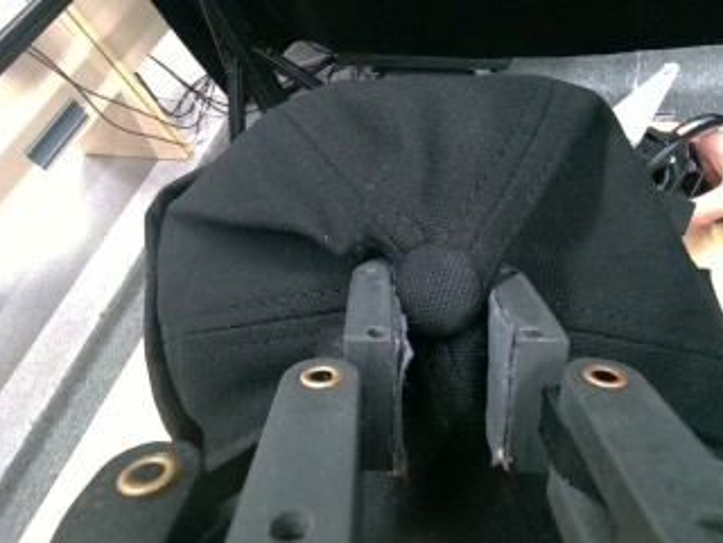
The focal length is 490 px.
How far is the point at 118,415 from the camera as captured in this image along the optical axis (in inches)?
22.07

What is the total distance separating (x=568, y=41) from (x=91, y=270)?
1619 mm

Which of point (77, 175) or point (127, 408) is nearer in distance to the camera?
point (127, 408)

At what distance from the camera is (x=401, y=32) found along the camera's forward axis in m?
1.50

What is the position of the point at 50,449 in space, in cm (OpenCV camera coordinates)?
(-83.4, 47.7, 135.0)

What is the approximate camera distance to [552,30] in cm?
128.8

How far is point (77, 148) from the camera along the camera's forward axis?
6.784ft

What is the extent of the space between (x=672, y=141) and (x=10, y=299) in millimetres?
1975

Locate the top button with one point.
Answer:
(437, 288)

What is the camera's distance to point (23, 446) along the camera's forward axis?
4.516 ft

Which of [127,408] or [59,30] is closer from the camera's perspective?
[127,408]

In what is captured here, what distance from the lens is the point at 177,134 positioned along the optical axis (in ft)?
5.83

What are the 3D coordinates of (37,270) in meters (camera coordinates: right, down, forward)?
(-1.124, -0.004, 1.748)

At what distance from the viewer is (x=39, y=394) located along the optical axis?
1439 millimetres

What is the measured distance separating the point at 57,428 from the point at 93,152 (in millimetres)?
1154

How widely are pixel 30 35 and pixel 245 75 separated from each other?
591 millimetres

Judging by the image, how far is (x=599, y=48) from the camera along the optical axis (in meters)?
1.29

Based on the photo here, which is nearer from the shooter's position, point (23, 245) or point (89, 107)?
point (89, 107)

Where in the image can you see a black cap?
[434, 191]
